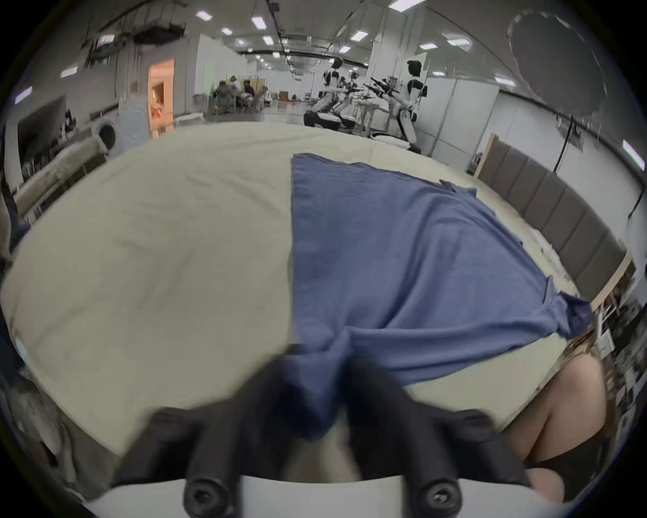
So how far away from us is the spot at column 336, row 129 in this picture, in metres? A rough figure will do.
About 3.28 metres.
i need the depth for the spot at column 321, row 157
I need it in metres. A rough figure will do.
The spot at column 321, row 157 sits about 0.40 metres away.
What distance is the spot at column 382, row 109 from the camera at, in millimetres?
2934 millimetres or so.
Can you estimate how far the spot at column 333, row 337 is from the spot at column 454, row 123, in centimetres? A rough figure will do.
roughly 377 centimetres
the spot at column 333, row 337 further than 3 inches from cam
yep
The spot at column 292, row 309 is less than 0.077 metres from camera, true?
nope
